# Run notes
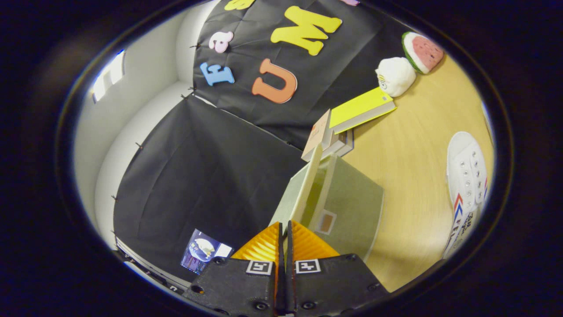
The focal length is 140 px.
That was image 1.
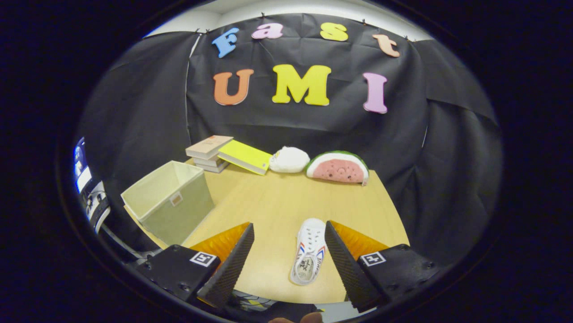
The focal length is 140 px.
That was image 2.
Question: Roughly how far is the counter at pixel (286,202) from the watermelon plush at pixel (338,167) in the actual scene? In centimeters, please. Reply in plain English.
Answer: Looks like 28.7 centimetres.

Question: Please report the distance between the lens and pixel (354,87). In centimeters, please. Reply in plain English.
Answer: 70.8 centimetres or so.

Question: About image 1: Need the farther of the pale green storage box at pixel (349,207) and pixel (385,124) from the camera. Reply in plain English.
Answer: My answer is pixel (385,124).

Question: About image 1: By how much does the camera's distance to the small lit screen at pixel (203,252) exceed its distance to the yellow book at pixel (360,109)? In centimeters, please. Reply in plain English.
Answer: Roughly 18.0 centimetres.

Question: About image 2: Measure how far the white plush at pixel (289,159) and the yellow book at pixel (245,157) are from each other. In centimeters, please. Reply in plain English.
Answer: I'd say 21.9 centimetres.

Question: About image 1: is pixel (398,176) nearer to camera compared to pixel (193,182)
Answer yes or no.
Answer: Yes.

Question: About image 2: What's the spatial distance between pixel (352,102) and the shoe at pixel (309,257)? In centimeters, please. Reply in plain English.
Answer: Roughly 90.8 centimetres.

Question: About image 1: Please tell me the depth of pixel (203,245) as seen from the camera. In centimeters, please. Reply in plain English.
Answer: 65.6 centimetres.

